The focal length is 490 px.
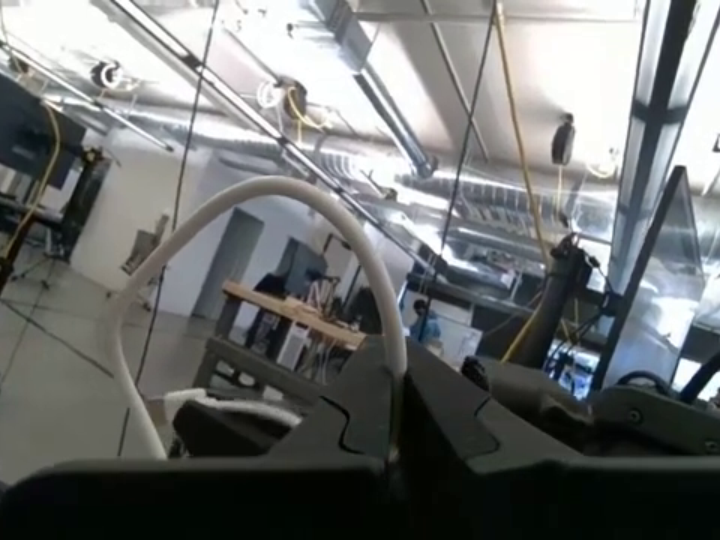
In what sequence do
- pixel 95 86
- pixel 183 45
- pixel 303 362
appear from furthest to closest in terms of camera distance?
pixel 95 86, pixel 183 45, pixel 303 362

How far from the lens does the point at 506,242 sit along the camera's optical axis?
486.6 centimetres

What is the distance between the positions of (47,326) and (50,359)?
0.799m

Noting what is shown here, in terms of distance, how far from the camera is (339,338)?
7.168 ft

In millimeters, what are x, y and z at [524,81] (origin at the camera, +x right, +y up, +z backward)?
(1165, 1340, -3489)

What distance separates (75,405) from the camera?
2.694 meters

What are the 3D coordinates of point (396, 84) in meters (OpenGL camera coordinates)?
(0.301, 1.544, -4.065)

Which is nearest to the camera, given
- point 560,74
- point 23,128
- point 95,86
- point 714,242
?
point 23,128

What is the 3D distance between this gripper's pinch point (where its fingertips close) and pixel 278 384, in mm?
2333

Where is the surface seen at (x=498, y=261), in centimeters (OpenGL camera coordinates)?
(136.5, 8.1, -484.6)

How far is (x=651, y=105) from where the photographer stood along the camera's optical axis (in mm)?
2163

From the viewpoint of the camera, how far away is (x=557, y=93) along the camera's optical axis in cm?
349.5

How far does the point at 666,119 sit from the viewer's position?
7.259ft

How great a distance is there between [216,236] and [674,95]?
4.559m

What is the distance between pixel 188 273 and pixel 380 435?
5.744m

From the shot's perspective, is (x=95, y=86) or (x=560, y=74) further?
(x=95, y=86)

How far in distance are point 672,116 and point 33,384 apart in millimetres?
3593

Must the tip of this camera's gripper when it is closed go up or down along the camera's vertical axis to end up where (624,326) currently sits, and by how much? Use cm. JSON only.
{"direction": "down", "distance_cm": 7.5}

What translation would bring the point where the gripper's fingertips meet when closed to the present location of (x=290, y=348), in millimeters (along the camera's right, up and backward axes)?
(-409, -431, -2662)

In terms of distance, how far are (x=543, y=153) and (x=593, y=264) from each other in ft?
11.177

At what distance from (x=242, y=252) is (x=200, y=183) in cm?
98.4

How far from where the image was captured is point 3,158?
2.167 m

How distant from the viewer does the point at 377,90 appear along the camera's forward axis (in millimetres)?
3964

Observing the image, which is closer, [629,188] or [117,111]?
[629,188]

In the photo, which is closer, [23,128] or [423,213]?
[23,128]

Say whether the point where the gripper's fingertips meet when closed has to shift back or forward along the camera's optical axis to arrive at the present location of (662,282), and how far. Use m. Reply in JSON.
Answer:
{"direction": "forward", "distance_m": 0.856}

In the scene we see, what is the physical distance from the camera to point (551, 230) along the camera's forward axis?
4.501 m
